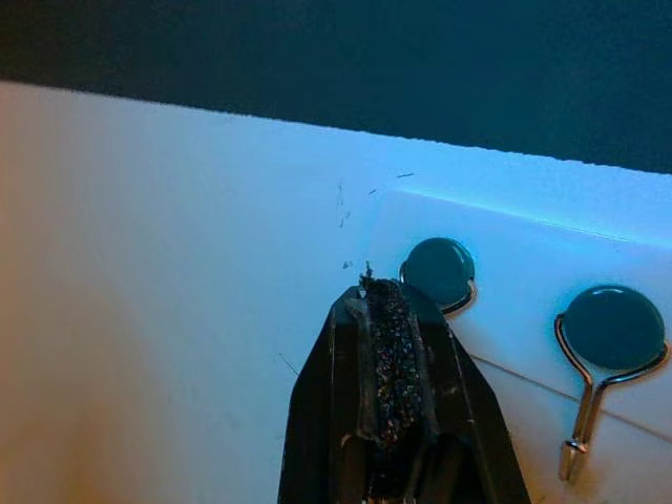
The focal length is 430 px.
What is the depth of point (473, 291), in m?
0.111
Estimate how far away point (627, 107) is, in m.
0.098
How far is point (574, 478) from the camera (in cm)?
9.7
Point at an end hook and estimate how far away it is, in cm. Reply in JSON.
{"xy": [440, 276], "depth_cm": 11.4}
